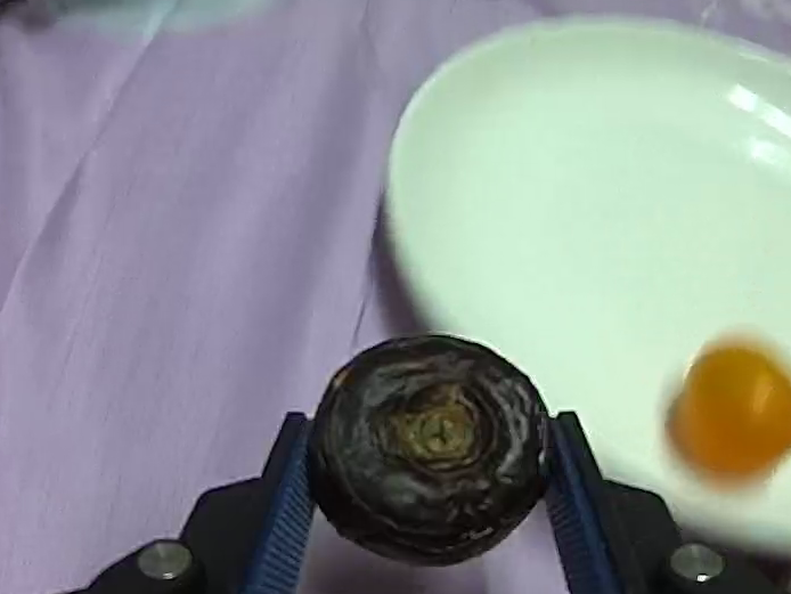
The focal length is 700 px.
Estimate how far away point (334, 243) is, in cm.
24.2
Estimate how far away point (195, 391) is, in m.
0.195
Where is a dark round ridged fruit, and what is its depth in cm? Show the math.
Position in the image: (430, 434)
Opposite edges: (310, 441), (547, 459)
Size in pixels = √((547 - 310)² + (459 - 441)²) = 238 px
Actual size ≈ 3.8 cm
Depth = focal length × actual size / size in pixels = 700 × 3.8 / 238 = 11.2 cm
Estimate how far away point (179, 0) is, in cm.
38.1
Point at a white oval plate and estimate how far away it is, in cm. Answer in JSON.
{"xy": [613, 193], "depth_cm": 26.7}
